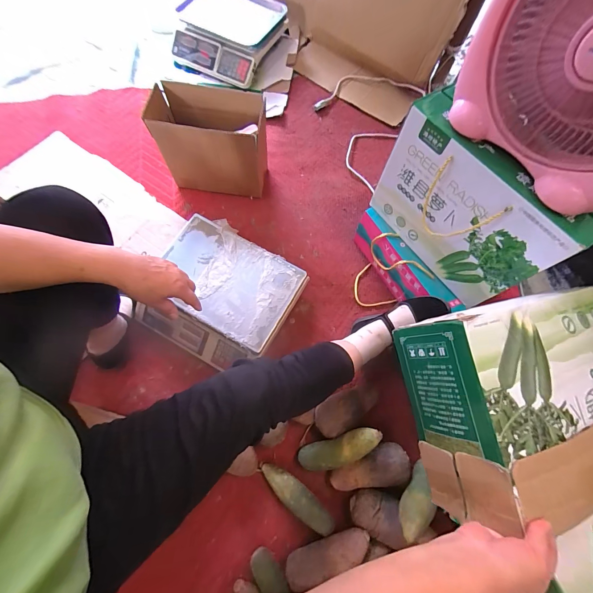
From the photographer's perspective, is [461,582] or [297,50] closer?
[461,582]

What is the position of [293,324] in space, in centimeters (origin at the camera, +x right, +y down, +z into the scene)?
(-0.9, 7.7, 78.9)

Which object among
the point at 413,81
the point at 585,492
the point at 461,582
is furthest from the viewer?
the point at 413,81

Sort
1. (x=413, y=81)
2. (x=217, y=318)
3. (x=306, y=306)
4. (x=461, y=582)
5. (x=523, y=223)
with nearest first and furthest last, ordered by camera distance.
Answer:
(x=461, y=582) → (x=523, y=223) → (x=217, y=318) → (x=306, y=306) → (x=413, y=81)

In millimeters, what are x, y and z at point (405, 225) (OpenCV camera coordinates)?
(257, -168, 686)

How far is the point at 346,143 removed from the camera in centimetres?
99.5

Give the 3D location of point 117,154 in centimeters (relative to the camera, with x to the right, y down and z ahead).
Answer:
(-58.9, -46.6, 95.6)

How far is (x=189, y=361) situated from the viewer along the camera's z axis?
2.398 feet

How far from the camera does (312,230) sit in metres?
0.874

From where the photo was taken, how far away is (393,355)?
2.381 ft

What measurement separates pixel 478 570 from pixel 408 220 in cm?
59.3

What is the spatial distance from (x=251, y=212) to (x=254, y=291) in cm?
32.3

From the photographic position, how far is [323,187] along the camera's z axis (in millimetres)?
952

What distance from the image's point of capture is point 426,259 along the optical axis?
27.05 inches

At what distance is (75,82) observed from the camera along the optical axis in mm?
1100

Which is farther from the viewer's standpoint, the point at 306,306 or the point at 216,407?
the point at 306,306

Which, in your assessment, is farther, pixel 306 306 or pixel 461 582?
pixel 306 306

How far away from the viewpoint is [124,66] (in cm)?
116.4

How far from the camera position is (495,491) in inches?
13.87

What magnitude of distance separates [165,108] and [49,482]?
34.61 inches

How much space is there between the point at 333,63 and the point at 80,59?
38.95 inches

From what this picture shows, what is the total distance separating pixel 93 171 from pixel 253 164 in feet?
1.819

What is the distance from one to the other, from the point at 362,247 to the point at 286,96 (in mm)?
650
